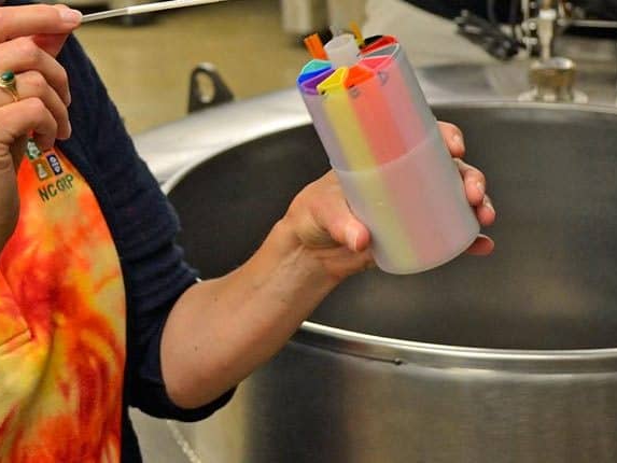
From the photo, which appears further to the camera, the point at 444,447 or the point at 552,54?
the point at 552,54

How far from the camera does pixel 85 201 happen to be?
919 millimetres

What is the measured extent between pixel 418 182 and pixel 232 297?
31 cm

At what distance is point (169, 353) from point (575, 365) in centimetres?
38

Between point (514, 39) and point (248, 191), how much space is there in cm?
51

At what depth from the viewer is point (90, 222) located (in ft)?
3.01

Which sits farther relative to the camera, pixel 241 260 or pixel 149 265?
pixel 241 260

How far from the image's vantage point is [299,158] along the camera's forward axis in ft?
4.42

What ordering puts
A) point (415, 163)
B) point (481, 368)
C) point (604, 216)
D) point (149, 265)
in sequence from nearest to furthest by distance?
point (415, 163) < point (481, 368) < point (149, 265) < point (604, 216)

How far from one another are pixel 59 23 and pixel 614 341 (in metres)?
0.84

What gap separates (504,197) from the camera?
138cm

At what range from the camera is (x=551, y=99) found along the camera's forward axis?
1.37 metres

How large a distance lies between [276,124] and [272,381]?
54cm

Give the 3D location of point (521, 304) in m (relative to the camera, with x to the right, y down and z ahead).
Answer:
(0.26, 0.09, 1.36)

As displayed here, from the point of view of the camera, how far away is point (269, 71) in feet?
12.1

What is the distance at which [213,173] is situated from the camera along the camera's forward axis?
1.25 m

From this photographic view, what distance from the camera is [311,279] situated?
87 centimetres

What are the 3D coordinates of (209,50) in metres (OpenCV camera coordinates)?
(-0.35, -0.64, 4.01)

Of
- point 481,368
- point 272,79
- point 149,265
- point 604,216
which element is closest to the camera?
point 481,368

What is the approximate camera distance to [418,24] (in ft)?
5.44

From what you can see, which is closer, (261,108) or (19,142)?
(19,142)

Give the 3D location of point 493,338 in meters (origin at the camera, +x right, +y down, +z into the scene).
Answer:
(0.22, 0.12, 1.32)

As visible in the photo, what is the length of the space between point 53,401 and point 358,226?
0.31 m
